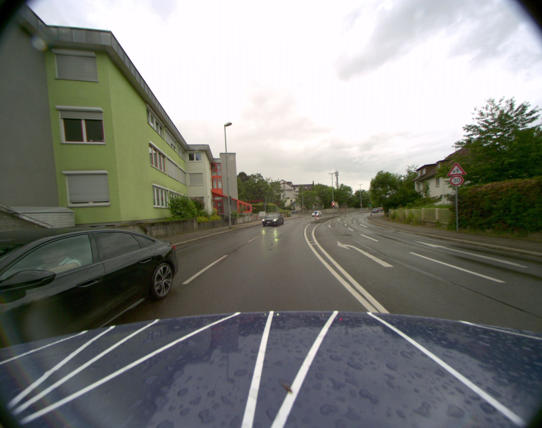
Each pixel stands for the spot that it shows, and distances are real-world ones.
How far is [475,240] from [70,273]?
1390 centimetres

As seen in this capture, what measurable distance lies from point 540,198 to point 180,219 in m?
19.7

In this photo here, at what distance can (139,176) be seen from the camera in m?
12.6

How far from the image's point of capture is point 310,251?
8.11 m

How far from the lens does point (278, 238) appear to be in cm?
1281

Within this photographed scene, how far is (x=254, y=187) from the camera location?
64818 millimetres

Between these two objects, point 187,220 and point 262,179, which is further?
point 262,179

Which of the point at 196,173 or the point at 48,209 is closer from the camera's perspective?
the point at 48,209

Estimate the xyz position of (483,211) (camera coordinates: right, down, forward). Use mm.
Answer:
(11244, -250, 10125)

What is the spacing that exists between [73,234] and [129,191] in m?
3.29

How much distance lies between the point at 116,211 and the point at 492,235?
19.6m

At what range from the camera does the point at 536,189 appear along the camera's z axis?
7514 millimetres

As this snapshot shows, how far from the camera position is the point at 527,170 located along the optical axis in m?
12.3

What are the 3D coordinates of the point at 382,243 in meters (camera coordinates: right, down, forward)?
(5.67, 1.43, 9.78)

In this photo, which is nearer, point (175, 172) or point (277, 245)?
point (277, 245)

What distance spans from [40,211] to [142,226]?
397 cm

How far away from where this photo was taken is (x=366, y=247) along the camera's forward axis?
8723mm

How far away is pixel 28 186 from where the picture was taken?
822 cm

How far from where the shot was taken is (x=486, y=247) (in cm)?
770

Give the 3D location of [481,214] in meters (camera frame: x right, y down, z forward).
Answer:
(11.24, -0.11, 10.23)

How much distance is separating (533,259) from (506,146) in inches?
382

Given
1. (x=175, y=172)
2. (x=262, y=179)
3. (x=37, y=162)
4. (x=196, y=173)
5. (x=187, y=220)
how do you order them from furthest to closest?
1. (x=262, y=179)
2. (x=196, y=173)
3. (x=175, y=172)
4. (x=187, y=220)
5. (x=37, y=162)

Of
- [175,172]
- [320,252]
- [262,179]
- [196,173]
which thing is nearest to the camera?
[320,252]
